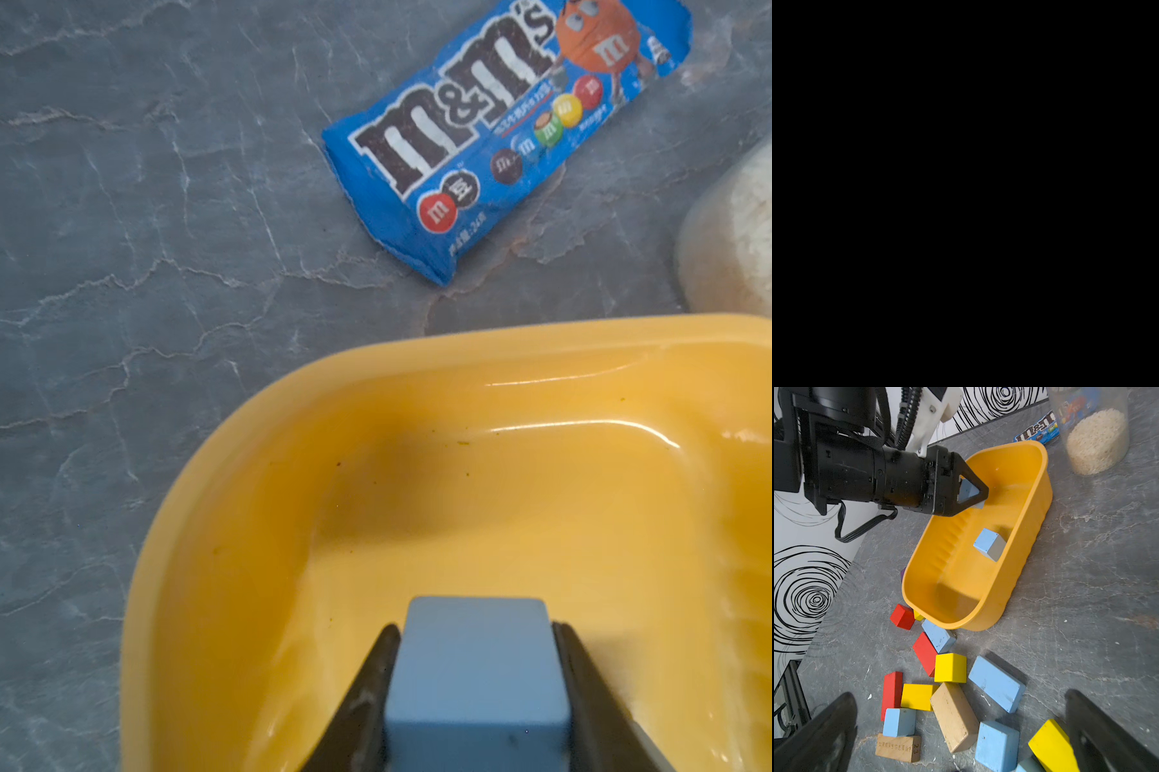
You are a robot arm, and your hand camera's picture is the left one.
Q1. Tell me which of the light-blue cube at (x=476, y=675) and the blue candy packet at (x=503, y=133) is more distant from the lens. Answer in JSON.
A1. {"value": "blue candy packet"}

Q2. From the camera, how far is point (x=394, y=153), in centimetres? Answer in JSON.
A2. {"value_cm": 14.4}

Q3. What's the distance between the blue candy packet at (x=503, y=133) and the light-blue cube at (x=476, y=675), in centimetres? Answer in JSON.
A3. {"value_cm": 14.6}

